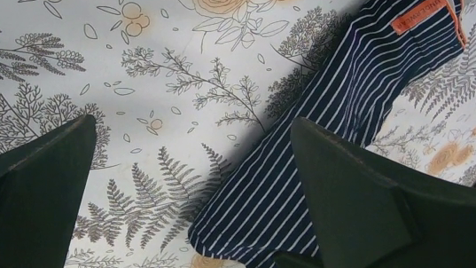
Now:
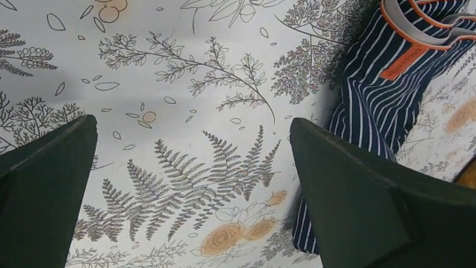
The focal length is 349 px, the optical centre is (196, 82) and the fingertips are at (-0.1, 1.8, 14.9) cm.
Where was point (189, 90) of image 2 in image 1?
[193, 104]
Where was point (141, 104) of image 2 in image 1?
[151, 111]
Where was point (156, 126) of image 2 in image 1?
[161, 133]
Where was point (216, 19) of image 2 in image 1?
[221, 43]
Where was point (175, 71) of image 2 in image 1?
[182, 84]
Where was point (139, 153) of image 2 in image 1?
[144, 157]
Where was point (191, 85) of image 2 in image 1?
[195, 99]
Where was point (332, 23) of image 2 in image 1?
[320, 56]
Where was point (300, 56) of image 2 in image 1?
[292, 83]
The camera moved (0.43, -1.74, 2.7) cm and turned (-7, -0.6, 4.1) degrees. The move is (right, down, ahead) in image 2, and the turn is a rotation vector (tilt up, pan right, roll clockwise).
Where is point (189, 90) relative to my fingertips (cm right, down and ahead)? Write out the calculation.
Same point in image 1: (193, 104)
Lens distortion: small
Without the rotation = (193, 104) rotated by (7, 0.6, -4.1) degrees = (197, 61)
Parallax in y = 61 - 90 = -29 px
Pixels from centre = 61 - 82 = -21 px
Depth = (focal length * move down - pixels from centre * move ahead) / parallax = (349 * (-1.74) - (-21) * 2.7) / (-29) = (-607.26 - (-56.7)) / (-29) = -550.56 / (-29) = 19.0 cm
Right of the camera = (x - centre x) * depth / focal length = (189 - 196) * 19.0 / 349 = -0.4 cm
Down from the camera = (y - centre y) * depth / focal length = (90 - 82) * 19.0 / 349 = 0.4 cm
Offset = (right, down, depth) - fingertips = (-0.4, 0.4, 19.0) - (-0.1, 1.8, 14.9) = (-0.3, -1.4, 4.1) cm
Between the fingers? no
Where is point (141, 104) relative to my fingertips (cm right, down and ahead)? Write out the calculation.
Same point in image 1: (151, 111)
Lens distortion: small
Without the rotation = (151, 111) rotated by (7, 0.6, -4.1) degrees = (156, 71)
Parallax in y = 71 - 104 = -33 px
Pixels from centre = 71 - 82 = -11 px
Depth = (focal length * move down - pixels from centre * move ahead) / parallax = (349 * (-1.74) - (-11) * 2.7) / (-33) = (-607.26 - (-29.7)) / (-33) = -577.56 / (-33) = 17.5 cm
Right of the camera = (x - centre x) * depth / focal length = (141 - 196) * 17.5 / 349 = -2.8 cm
Down from the camera = (y - centre y) * depth / focal length = (104 - 82) * 17.5 / 349 = 1.1 cm
Offset = (right, down, depth) - fingertips = (-2.8, 1.1, 17.5) - (-0.1, 1.8, 14.9) = (-2.7, -0.7, 2.6) cm
Between the fingers? no
